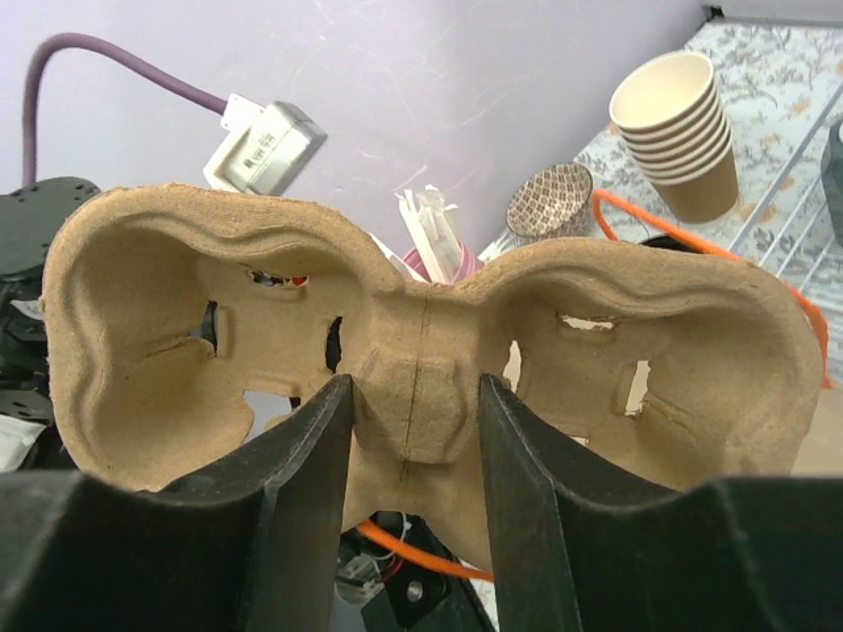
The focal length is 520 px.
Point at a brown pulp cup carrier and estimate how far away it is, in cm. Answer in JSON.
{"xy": [171, 329], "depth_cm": 17.0}
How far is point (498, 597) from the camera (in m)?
0.102
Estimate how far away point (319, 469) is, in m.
0.091
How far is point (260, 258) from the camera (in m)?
0.138
